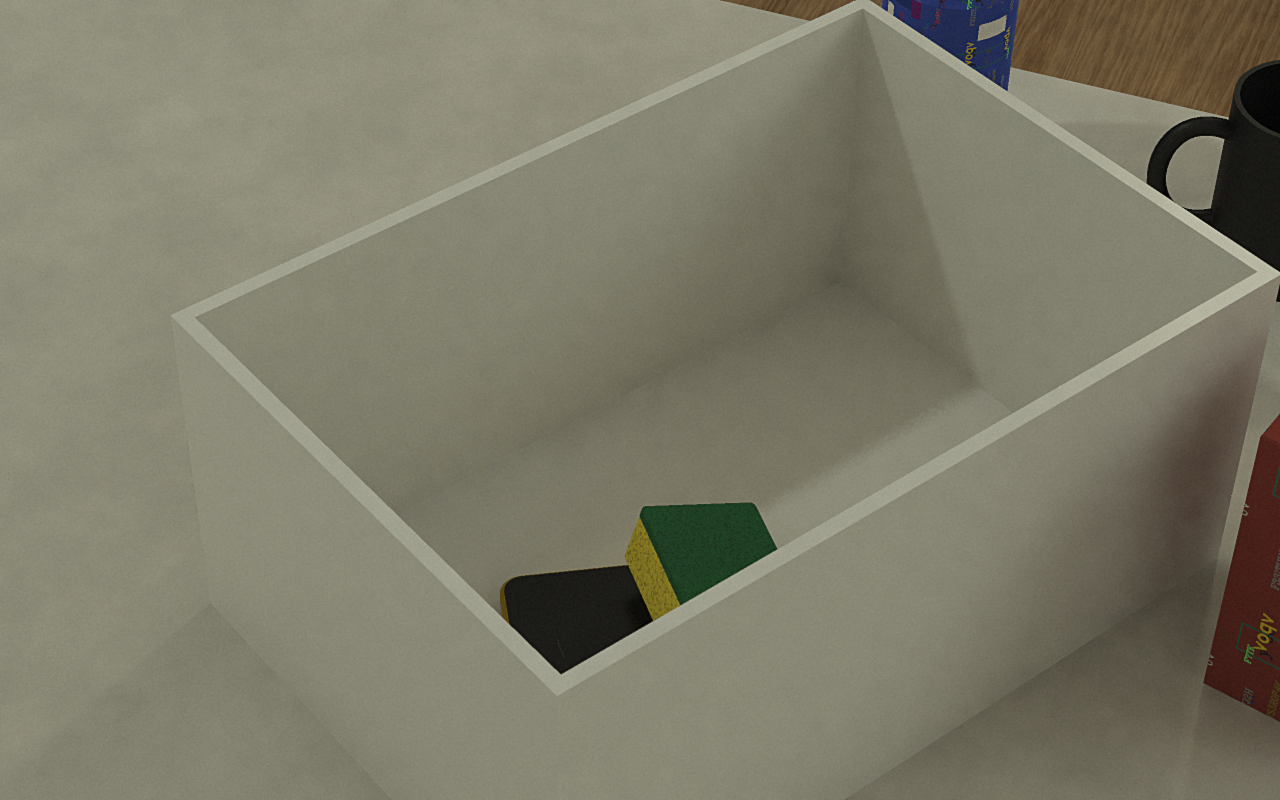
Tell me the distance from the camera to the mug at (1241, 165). 1.33 m
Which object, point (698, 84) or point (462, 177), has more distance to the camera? point (462, 177)
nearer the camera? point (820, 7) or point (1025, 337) point (1025, 337)
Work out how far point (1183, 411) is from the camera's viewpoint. 1.12 m
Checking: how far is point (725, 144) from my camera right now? 1.24 m
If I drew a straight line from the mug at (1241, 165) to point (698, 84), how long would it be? 0.30 m
